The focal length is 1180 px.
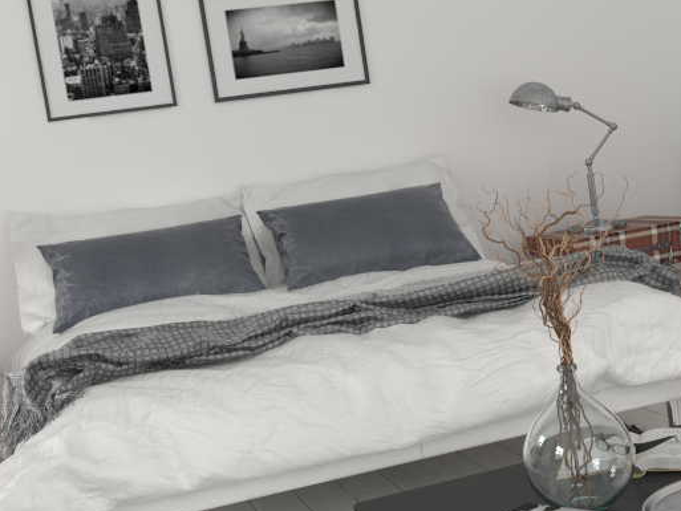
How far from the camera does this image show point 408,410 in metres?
3.09

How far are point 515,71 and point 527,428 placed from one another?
2.77m

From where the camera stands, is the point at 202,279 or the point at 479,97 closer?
the point at 202,279

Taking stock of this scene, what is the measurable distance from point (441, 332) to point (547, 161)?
8.56 feet

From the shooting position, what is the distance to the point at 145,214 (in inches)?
196

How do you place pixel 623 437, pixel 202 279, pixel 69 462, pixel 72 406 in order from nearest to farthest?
pixel 623 437
pixel 69 462
pixel 72 406
pixel 202 279

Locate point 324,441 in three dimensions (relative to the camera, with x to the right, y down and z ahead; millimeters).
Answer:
(-39, 475, 3016)

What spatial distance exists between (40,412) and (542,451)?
158 centimetres

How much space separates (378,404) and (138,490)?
641 millimetres

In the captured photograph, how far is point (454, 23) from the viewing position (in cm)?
555

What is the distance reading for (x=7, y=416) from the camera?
3.52 meters

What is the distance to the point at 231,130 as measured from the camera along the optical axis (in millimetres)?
5304

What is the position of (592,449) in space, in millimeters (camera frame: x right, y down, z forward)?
(460, 353, 2115)

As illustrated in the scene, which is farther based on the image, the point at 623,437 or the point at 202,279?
the point at 202,279

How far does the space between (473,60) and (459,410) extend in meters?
2.84

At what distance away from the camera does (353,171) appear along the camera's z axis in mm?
5283

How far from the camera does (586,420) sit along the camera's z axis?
7.03 feet

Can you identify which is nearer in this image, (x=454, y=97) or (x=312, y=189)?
(x=312, y=189)

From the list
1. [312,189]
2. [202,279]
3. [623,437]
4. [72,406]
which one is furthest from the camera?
[312,189]

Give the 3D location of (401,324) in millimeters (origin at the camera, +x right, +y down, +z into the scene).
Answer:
(184, 206, 3510)

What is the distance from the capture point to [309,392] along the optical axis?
3080 millimetres

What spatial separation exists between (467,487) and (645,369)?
95 centimetres

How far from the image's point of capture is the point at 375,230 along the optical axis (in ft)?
15.8
